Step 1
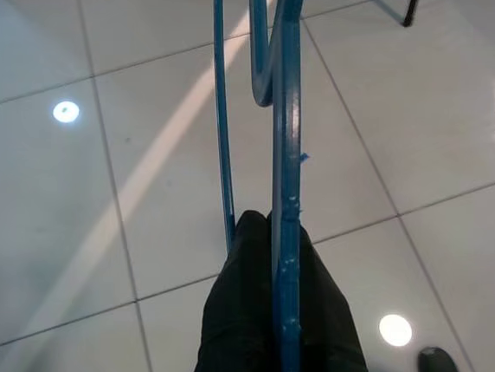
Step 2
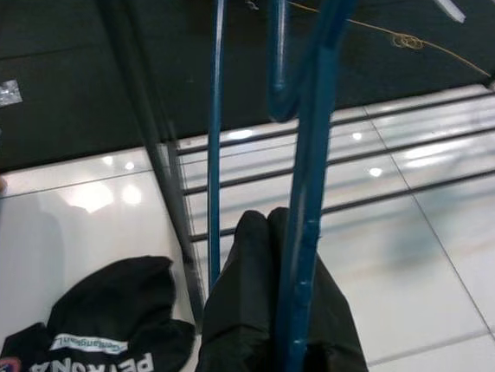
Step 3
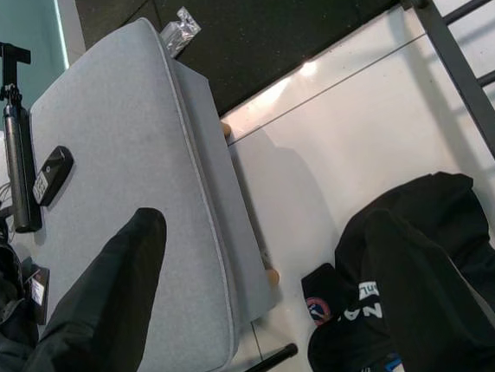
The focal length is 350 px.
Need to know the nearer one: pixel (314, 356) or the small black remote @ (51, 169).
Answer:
The small black remote @ (51, 169).
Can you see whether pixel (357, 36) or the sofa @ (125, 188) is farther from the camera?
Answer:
Pixel (357, 36).
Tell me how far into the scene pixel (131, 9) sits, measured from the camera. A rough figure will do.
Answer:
94 cm.
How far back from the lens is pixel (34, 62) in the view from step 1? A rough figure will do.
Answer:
81 cm.
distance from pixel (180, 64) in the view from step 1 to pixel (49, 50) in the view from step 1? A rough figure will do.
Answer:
32 cm.
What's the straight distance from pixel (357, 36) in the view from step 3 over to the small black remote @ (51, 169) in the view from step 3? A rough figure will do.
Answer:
57 cm.
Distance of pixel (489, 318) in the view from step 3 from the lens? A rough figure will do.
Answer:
6 cm.
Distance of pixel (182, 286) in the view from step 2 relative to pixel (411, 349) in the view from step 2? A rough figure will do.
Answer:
45 cm.
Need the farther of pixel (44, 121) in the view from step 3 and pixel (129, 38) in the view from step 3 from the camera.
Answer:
Pixel (44, 121) in the view from step 3.
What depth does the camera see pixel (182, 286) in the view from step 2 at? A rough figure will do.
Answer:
70 cm.
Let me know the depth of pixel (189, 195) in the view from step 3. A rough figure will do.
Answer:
40 cm.
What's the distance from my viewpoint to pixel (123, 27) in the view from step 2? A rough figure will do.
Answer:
29 cm.
